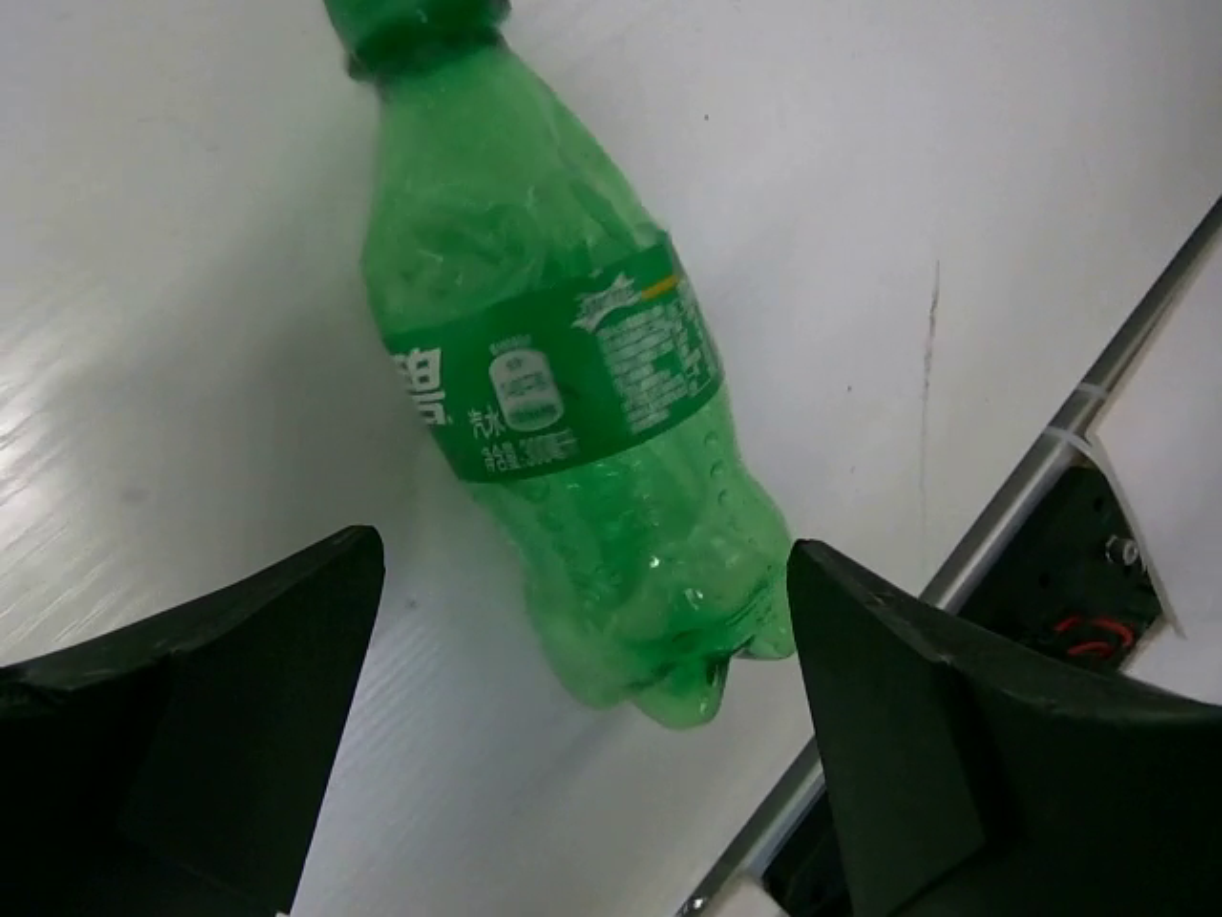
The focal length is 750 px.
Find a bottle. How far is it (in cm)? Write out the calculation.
Position in the image: (531, 300)
Endpoints: (419, 408), (685, 279)
Apparent size = sqrt((685 - 419)**2 + (408 - 279)**2) = 296 px
True size ~ 5.5 cm
Distance = focal length * true size / apparent size = 750 * 5.5 / 296 = 13.9 cm
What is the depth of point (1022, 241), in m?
0.27
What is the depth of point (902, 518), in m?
0.26
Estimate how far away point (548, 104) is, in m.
0.14
